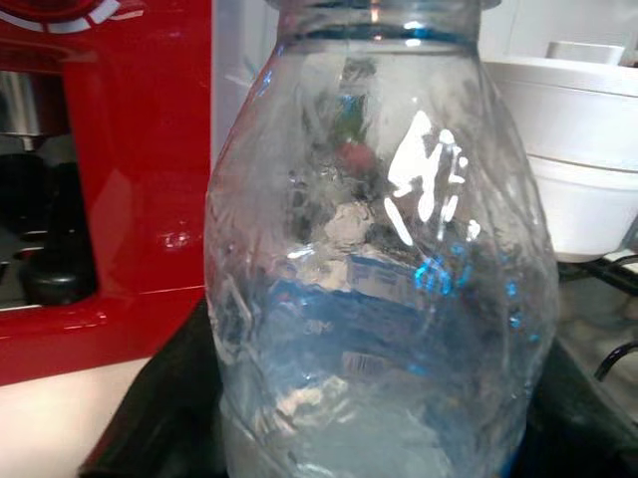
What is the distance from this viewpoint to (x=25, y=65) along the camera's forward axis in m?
0.173

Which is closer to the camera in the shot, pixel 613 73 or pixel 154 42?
pixel 154 42

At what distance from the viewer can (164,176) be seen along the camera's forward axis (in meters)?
0.202

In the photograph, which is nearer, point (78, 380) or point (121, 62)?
point (121, 62)

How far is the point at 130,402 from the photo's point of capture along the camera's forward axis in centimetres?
6.1

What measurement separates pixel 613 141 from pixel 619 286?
145 mm

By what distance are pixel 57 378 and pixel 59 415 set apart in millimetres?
29

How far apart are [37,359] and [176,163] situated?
14.2cm

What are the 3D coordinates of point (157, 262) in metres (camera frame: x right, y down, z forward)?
(-0.092, 0.011, 0.224)

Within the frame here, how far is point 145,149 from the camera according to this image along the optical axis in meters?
0.192

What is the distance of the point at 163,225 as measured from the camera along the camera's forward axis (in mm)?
216

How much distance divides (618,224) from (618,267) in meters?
0.087

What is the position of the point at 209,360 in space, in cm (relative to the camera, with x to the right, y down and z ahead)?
(-1.8, 1.9, 6.5)

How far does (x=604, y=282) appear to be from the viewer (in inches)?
15.52

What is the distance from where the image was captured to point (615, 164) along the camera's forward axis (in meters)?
0.329

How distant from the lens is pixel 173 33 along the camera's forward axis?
0.174 meters

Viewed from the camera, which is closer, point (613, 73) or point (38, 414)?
point (38, 414)

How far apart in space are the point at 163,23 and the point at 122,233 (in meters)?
0.104

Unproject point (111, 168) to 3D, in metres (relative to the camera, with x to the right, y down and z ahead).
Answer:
(-0.101, -0.035, 0.193)

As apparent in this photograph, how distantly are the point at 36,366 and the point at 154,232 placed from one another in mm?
108

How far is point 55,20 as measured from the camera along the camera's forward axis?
16.0cm
